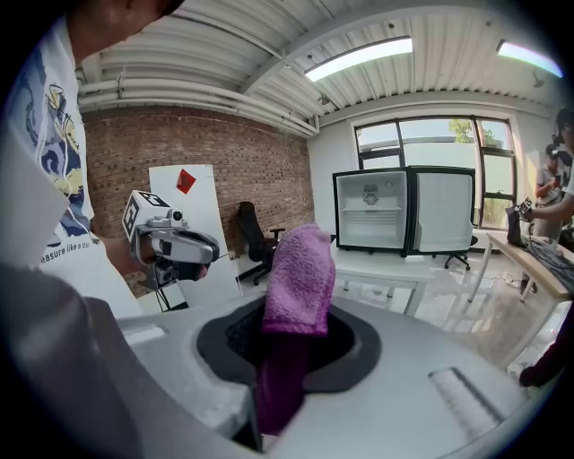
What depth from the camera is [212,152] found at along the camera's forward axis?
56.71 inches

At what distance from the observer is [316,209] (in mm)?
3288

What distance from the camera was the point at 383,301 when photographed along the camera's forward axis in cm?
111.4

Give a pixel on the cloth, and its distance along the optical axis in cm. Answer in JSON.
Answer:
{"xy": [295, 288], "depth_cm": 8.0}

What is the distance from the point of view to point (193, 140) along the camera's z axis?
1.24 m

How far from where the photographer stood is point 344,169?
2589 millimetres

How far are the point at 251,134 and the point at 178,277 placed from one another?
2.30m

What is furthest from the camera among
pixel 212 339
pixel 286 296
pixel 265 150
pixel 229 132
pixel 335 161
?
pixel 335 161

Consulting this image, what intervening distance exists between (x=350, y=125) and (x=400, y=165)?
1251 mm

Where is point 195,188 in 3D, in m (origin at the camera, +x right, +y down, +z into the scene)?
(-0.727, -0.298, 0.899)

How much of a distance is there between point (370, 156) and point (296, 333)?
3183 mm

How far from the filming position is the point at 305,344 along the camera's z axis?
0.239 feet

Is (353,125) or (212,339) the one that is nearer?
(212,339)

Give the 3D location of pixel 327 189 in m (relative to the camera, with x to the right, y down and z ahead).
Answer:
(0.873, -0.860, 2.952)

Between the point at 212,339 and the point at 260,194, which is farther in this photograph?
the point at 260,194

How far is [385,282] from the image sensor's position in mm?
524

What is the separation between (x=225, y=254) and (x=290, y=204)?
5.657ft

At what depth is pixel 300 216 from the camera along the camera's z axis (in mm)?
2873
